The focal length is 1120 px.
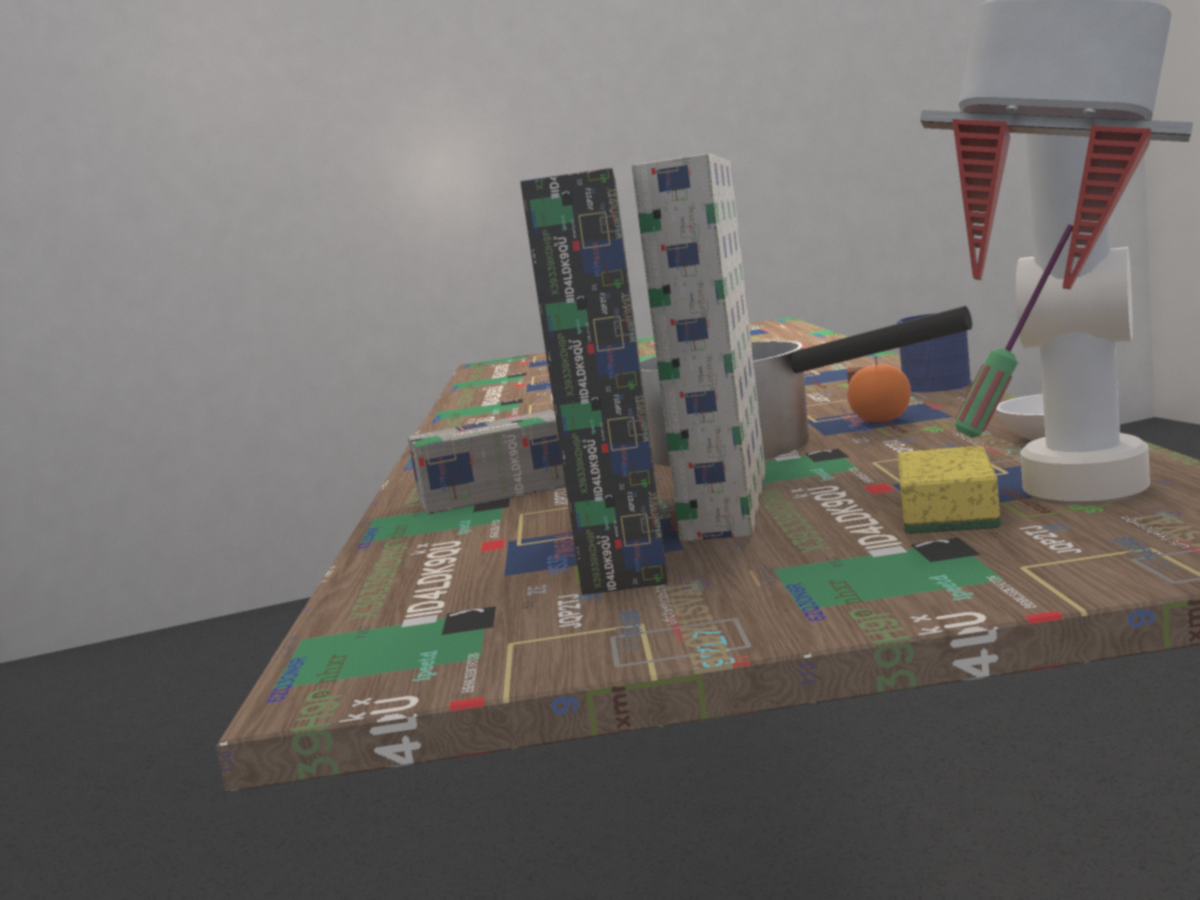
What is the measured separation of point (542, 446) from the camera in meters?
1.057

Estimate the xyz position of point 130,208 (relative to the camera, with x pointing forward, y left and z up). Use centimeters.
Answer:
(362.8, 152.0, 78.2)

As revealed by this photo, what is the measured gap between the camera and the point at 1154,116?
14.928ft

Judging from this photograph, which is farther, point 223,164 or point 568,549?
point 223,164

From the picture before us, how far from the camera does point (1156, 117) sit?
4541 mm

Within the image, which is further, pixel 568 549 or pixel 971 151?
pixel 568 549

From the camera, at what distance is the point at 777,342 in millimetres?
1168

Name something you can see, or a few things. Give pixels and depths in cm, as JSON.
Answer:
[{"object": "box", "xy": [487, 461], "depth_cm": 104.5}]

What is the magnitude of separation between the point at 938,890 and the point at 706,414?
137.1cm

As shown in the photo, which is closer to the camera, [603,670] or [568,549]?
[603,670]

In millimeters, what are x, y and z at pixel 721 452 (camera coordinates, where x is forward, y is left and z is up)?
(819, -89, -2)

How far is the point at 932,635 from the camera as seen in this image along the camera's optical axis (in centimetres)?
60.5

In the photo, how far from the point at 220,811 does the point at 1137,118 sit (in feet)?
8.001

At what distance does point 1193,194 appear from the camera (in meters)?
4.433

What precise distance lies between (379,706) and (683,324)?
0.349 meters

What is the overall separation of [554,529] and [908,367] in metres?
0.565

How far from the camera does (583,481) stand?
2.408 ft

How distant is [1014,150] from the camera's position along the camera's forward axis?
4.473 meters
